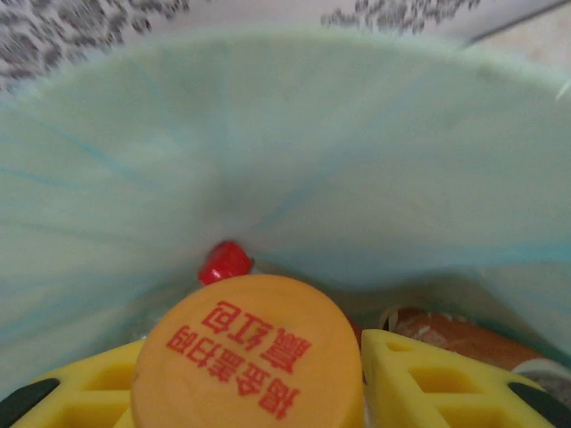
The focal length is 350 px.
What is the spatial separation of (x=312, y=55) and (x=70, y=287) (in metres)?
0.14

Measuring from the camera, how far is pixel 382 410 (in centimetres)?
7.7

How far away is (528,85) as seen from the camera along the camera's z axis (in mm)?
59

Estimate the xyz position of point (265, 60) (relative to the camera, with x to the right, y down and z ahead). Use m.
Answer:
(-0.003, -0.037, 0.082)

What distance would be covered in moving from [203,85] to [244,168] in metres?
0.04

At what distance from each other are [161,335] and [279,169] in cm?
7.2

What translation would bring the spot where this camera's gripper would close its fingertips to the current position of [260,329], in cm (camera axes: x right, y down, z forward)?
(-0.4, -1.2, -2.5)

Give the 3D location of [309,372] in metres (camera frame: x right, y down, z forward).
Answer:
(0.005, 0.027, 0.062)

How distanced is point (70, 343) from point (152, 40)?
240mm

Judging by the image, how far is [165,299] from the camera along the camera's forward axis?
0.657 feet

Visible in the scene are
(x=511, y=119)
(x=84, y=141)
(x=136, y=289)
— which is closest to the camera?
(x=511, y=119)

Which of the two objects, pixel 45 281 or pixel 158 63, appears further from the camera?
pixel 45 281

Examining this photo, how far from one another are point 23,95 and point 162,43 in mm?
41

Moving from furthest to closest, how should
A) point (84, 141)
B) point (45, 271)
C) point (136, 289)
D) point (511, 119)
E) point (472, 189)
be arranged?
point (136, 289) → point (45, 271) → point (84, 141) → point (472, 189) → point (511, 119)

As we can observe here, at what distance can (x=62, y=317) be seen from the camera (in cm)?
15.3

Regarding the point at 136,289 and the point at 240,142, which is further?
the point at 136,289

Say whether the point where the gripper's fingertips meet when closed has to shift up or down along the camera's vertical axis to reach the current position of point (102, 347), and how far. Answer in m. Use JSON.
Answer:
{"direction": "down", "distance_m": 0.030}

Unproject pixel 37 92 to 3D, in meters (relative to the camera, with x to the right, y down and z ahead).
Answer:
(-0.064, -0.033, 0.091)

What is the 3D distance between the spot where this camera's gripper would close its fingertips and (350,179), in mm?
53

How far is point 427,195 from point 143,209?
0.357ft

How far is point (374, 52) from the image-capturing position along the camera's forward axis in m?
0.07

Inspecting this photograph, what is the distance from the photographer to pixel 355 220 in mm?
130

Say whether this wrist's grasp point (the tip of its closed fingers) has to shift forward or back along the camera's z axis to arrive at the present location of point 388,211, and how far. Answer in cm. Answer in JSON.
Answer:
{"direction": "forward", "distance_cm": 2.1}

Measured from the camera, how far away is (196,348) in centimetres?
6.5

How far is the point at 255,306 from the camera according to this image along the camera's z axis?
7.3 cm

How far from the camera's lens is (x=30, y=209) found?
0.389ft

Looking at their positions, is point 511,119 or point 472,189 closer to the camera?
point 511,119
